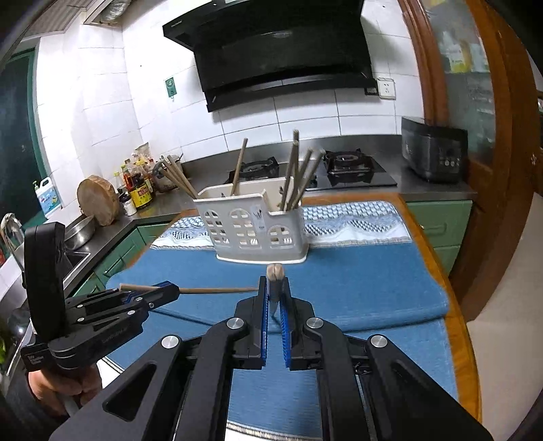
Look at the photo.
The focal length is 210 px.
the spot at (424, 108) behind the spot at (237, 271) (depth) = 37.2 cm
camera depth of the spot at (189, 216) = 67.4 cm
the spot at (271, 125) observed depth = 104.2 cm
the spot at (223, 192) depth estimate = 40.5 cm
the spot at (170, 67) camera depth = 89.1 cm
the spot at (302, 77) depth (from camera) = 82.5 cm
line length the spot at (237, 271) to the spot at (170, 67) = 133.2 cm
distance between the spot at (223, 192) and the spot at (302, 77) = 84.5 cm
